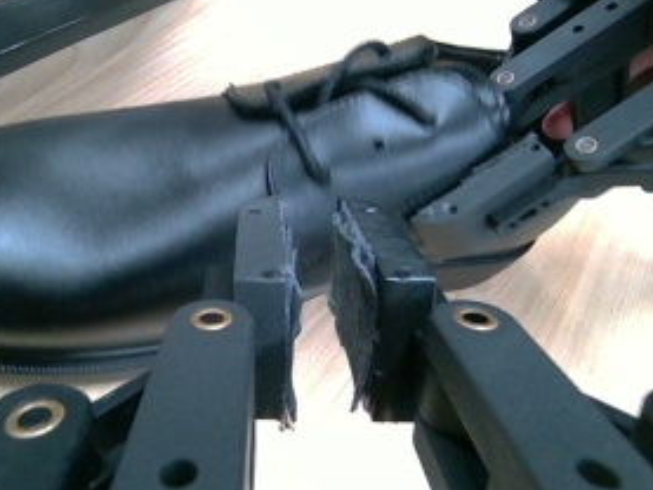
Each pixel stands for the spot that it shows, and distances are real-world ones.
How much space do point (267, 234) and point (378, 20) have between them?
11.98 inches

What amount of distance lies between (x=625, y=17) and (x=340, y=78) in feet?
0.272

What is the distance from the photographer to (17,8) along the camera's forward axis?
21.0cm

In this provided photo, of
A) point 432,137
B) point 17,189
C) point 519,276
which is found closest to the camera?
point 17,189

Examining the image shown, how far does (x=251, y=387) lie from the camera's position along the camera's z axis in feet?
0.196

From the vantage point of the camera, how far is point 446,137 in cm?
16.0

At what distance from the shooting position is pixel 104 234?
13.5 cm

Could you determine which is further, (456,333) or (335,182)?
(335,182)

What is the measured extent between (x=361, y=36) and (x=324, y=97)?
195 mm

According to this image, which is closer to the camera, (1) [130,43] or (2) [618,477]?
(2) [618,477]

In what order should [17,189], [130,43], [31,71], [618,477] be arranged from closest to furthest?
[618,477] < [17,189] < [31,71] < [130,43]

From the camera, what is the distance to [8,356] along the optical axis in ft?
0.444

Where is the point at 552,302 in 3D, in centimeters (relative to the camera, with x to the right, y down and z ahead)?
(11.9, 3.1, 29.0)

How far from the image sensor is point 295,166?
0.153 metres

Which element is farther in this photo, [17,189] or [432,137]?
[432,137]

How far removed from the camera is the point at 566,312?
29.2 cm

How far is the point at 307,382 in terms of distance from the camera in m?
0.204

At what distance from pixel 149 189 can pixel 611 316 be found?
27.1 centimetres

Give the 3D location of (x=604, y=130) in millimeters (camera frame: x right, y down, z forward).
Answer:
(70, -29, 140)

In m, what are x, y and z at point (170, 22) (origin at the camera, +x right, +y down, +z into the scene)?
(-0.084, -0.120, 0.263)

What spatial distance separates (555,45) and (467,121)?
3.5 cm

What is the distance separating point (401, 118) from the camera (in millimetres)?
160

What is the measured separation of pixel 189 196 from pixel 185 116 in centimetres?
3.0
